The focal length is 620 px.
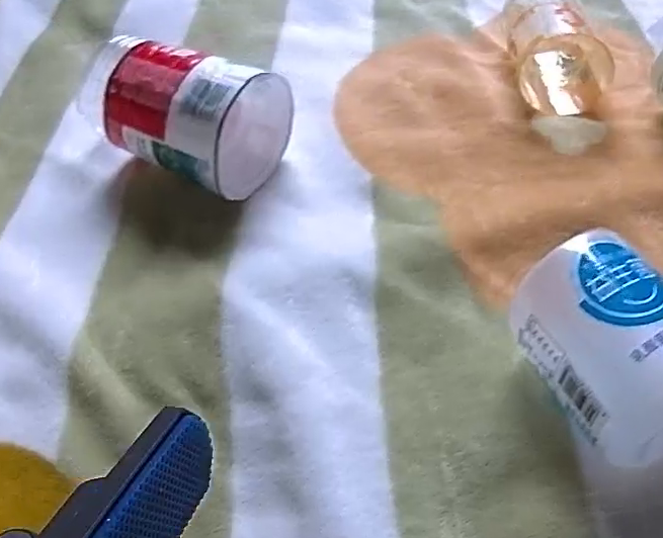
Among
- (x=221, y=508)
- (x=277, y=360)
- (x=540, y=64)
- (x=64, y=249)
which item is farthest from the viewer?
(x=540, y=64)

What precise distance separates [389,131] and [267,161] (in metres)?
0.077

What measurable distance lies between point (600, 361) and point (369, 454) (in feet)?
0.304

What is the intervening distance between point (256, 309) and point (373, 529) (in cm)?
10.5

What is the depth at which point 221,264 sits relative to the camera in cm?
29.2

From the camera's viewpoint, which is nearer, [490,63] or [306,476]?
[306,476]

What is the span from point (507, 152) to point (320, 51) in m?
0.159

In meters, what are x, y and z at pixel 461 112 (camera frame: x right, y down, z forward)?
(0.077, -0.095, 0.364)

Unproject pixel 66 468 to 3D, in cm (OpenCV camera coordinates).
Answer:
(-11.1, 7.9, 22.8)

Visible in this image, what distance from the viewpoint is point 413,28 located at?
43.0cm

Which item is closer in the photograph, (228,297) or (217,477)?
(217,477)

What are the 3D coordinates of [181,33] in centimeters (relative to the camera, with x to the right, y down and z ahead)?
(-12.0, -17.3, 44.2)

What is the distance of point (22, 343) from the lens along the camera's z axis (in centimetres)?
26.6

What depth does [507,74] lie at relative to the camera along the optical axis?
0.388 meters

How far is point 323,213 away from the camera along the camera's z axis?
1.026ft

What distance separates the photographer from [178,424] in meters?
0.115

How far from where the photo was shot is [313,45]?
425 mm

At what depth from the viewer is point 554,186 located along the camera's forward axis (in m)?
0.317

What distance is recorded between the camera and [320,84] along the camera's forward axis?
0.389 m

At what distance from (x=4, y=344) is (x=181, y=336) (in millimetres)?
92

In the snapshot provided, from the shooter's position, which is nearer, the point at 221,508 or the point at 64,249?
the point at 221,508

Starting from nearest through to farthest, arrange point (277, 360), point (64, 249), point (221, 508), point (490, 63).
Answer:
1. point (221, 508)
2. point (277, 360)
3. point (64, 249)
4. point (490, 63)

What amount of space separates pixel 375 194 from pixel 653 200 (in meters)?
0.150
